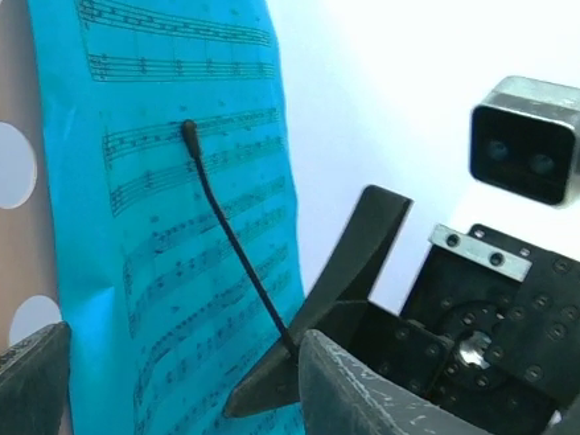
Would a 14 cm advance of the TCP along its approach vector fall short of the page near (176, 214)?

no

